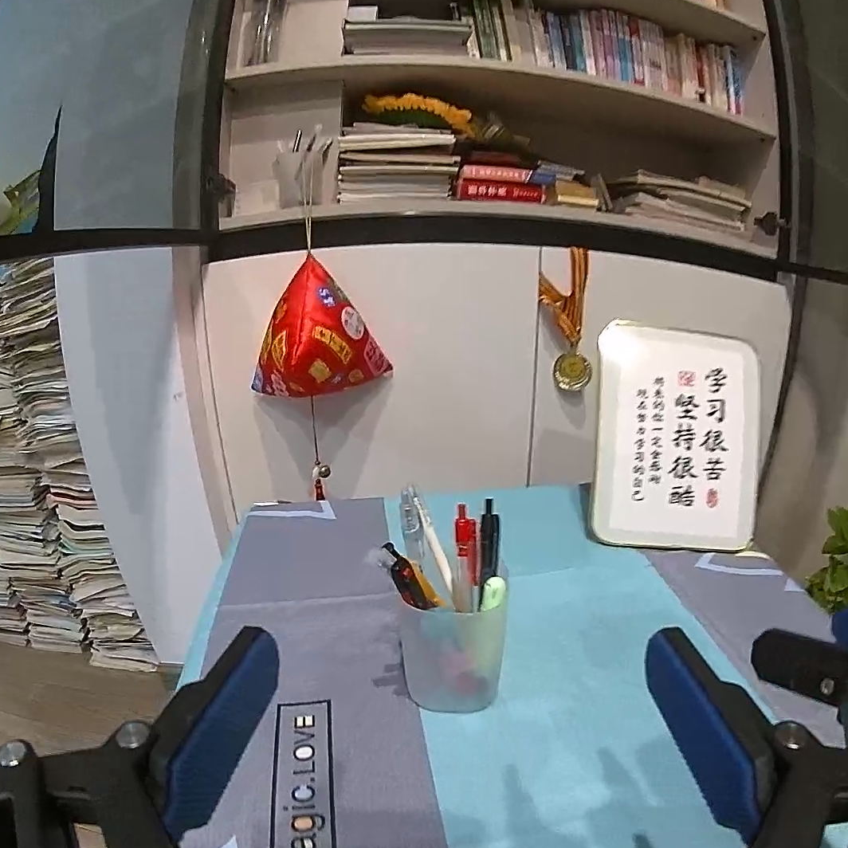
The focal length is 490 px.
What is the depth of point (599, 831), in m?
0.228
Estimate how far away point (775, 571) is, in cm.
45.4
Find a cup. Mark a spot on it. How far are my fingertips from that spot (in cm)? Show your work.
Where the fingertips would meet: at (467, 625), depth ≈ 13.1 cm
Cup: at (454, 652), depth ≈ 28.6 cm
Ahead = object depth - fingertip depth = 28.6 - 13.1 = 15.5 cm
Right of the fingertips ≈ -0.8 cm
Down from the fingertips ≈ 5.9 cm
Distance = sqrt(ahead^2 + right^2 + down^2) = sqrt(15.5^2 + (-0.8)^2 + 5.9^2) = 16.6 cm
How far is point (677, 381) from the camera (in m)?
0.487
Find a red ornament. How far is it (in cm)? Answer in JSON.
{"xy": [316, 346], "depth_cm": 55.7}
